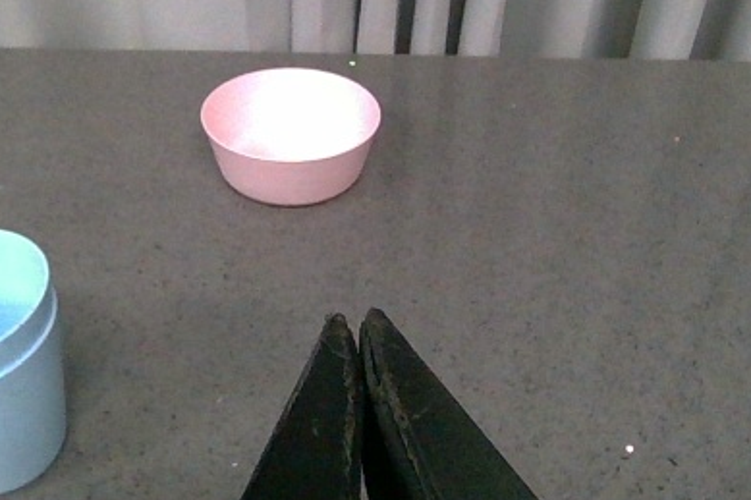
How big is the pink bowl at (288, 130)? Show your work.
True size ≈ 11.1 cm
Edges: (207, 137), (373, 137)
Apparent size = 373 - 207 = 166 px
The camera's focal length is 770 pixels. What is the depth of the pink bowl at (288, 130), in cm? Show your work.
Distance from the camera = focal length × true size / apparent size = 770 × 11.1 / 166 = 51.5 cm
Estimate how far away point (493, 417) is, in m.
0.367
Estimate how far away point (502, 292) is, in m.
0.440
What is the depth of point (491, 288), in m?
0.442
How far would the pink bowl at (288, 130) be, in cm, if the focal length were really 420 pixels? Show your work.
Distance from the camera = focal length × true size / apparent size = 420 × 11.1 / 166 = 28.1 cm
